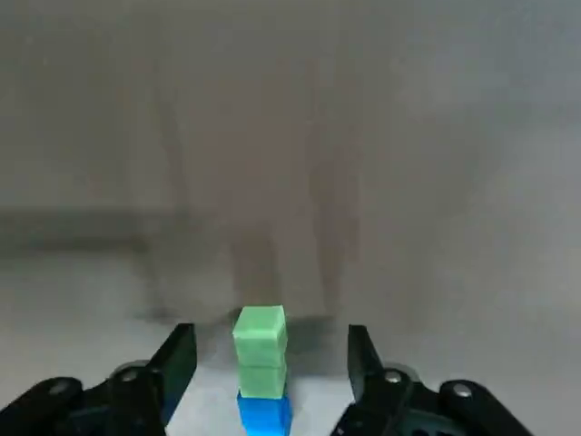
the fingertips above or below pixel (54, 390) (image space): Above
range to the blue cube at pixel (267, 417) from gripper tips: 1.6 inches
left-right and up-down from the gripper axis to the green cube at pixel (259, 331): Left 0.2 inches, then up 0.2 inches
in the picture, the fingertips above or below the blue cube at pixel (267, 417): Above
